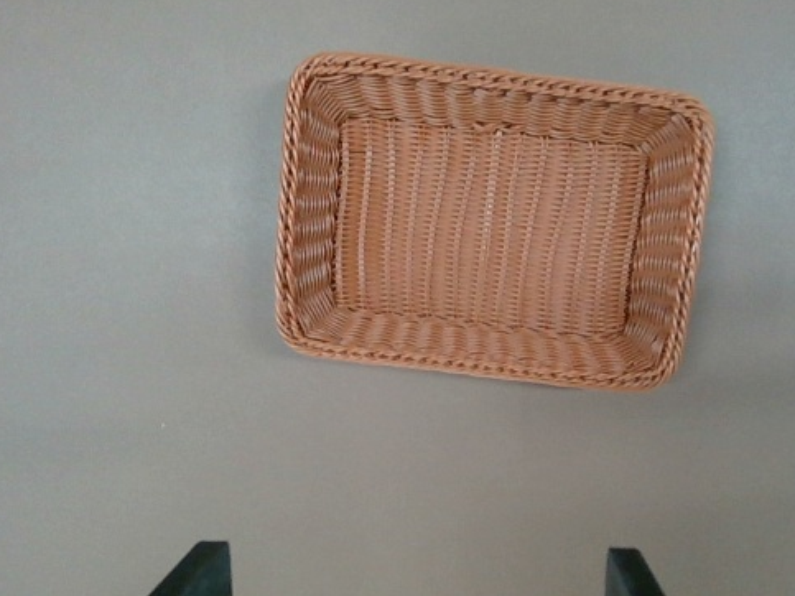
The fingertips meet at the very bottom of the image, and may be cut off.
### Left or right of the gripper: the basket at x=492, y=223?
right

### Still short of the basket at x=492, y=223 after the jaws advance 50 centimetres straight ahead?
no

### To point directly at the basket at x=492, y=223, which way does the arm need to shift in the wrist camera view, upward or downward?
up

